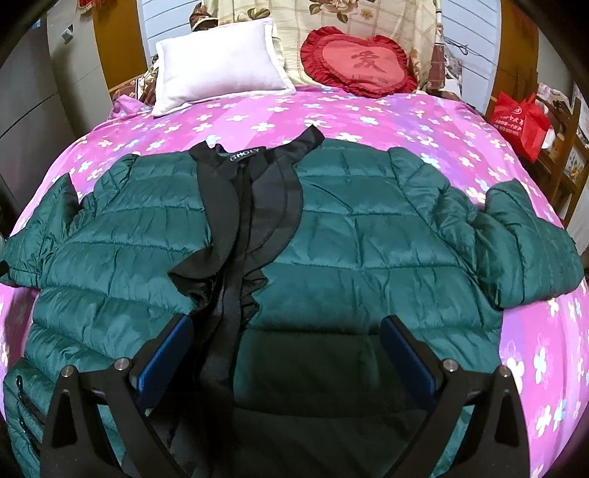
How much distance separates the camera from the green jacket seen at 368,235? A rough figure will do. 0.17 m
Which is at less depth: point 278,281 or point 277,405? point 277,405
Judging from the image, how far is the green jacket seen at 368,235 from point 118,123? A rough figure will do. 0.82 m
